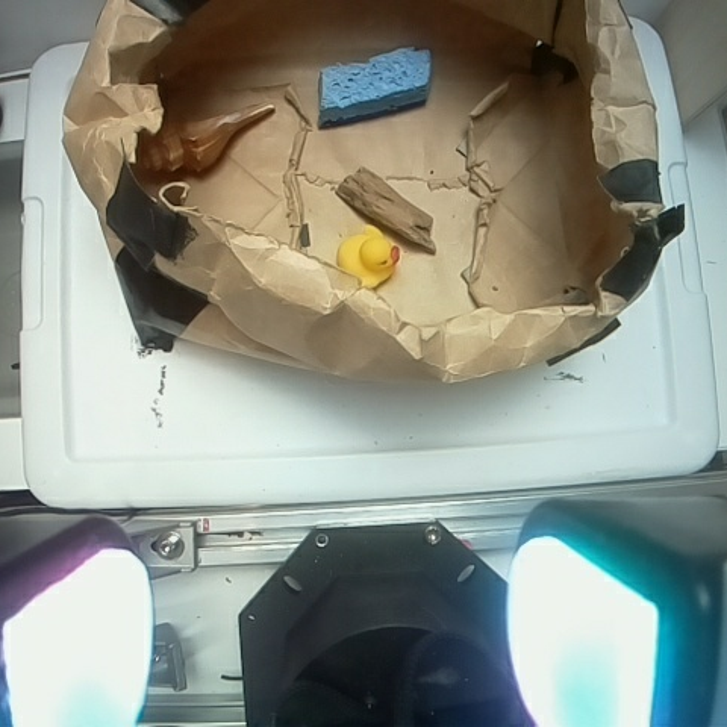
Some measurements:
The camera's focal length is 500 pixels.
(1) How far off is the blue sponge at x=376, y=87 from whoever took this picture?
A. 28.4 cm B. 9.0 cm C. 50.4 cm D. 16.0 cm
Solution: A
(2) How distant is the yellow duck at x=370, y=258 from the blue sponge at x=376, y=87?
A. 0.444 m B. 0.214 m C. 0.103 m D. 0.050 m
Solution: C
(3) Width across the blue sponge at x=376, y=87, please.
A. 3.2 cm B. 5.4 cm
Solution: A
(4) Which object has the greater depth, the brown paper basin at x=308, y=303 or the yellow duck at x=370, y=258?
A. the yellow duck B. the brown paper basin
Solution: A
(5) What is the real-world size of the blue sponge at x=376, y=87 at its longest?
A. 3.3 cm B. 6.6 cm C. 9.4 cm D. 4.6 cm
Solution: B
